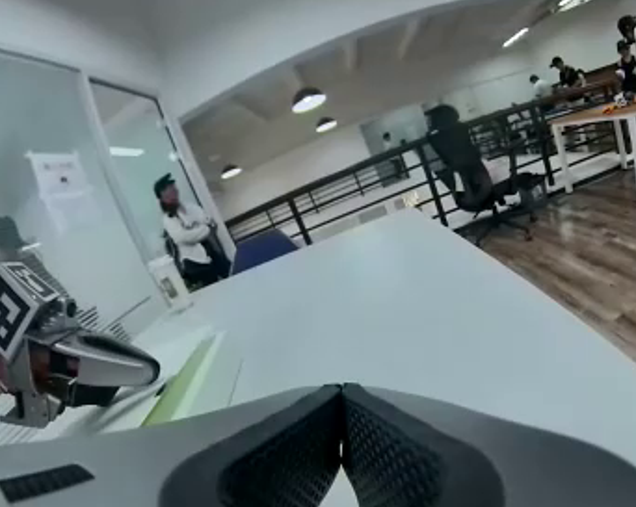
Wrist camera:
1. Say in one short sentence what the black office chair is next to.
The black office chair is next to the black metal railing.
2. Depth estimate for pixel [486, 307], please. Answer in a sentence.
The depth is 1.0 feet.
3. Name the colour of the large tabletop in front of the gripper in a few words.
White or pale grey
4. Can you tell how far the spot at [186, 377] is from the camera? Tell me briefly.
1.1 feet from the camera.
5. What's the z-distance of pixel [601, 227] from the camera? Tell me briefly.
About 4.5 feet.
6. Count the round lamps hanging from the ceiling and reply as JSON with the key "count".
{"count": 3}
